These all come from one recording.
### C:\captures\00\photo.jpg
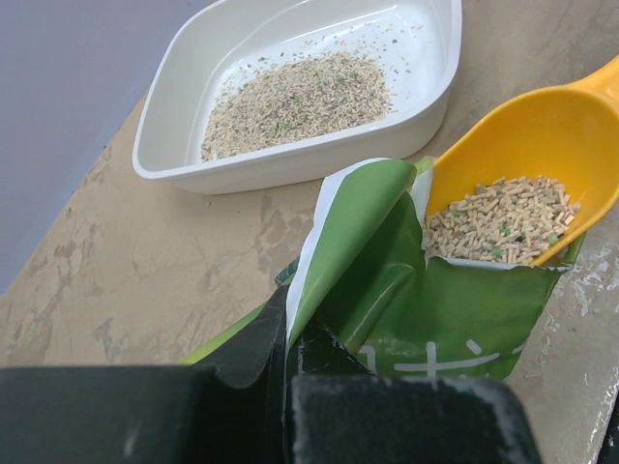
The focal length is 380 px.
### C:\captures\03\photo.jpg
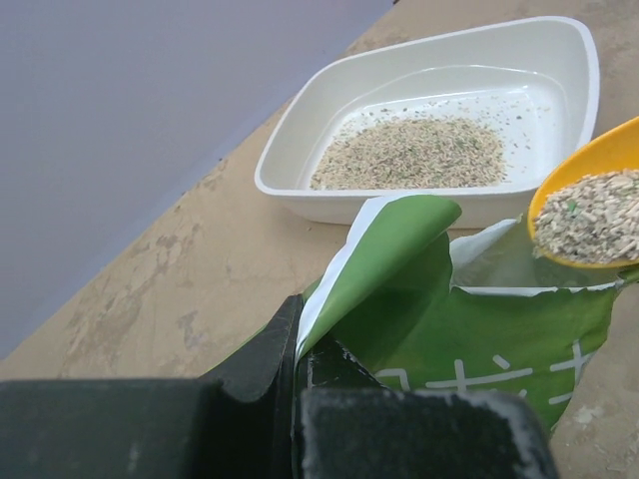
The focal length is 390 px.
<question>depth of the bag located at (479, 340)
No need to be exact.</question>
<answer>16 centimeters</answer>
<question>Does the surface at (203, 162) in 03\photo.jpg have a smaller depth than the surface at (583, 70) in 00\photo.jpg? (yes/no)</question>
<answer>no</answer>
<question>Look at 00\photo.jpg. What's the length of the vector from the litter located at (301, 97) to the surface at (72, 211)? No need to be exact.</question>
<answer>41 centimeters</answer>
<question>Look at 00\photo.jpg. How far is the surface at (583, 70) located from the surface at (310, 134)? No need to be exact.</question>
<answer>26 centimeters</answer>
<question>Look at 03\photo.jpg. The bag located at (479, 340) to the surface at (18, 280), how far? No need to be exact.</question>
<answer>71 centimeters</answer>
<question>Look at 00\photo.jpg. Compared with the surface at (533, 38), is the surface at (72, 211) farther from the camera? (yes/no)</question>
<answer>yes</answer>
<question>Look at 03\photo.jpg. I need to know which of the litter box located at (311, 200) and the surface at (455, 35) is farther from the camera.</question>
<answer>the surface at (455, 35)</answer>
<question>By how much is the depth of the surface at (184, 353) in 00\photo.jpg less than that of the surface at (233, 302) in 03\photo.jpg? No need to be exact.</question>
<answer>10 centimeters</answer>
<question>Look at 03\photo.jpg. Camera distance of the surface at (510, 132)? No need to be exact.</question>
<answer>46 centimeters</answer>
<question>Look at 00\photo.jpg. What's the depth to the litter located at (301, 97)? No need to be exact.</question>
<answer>44 centimeters</answer>
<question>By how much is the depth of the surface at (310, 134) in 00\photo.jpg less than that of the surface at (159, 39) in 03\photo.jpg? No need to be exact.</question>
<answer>18 centimeters</answer>
